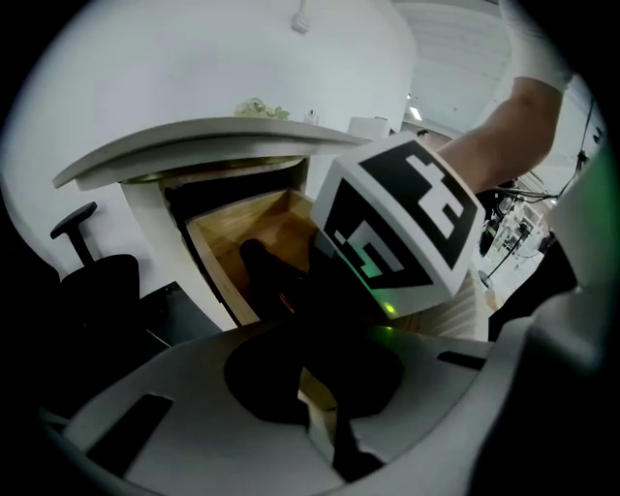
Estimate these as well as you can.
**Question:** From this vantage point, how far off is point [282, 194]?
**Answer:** 29.3 centimeters

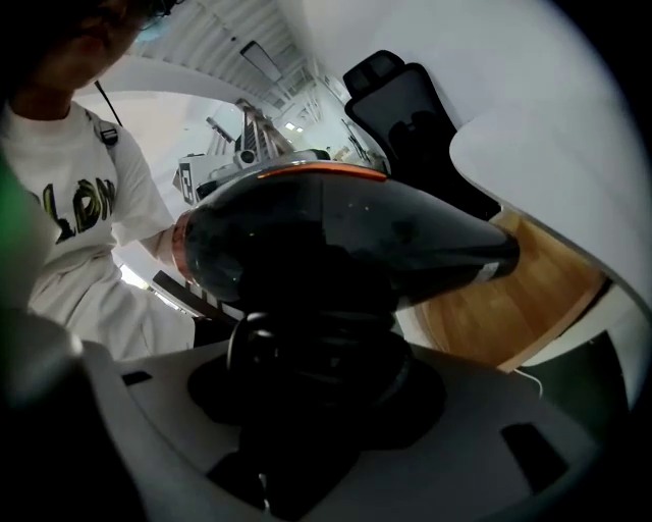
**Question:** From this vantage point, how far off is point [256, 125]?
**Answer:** 141.8 centimeters

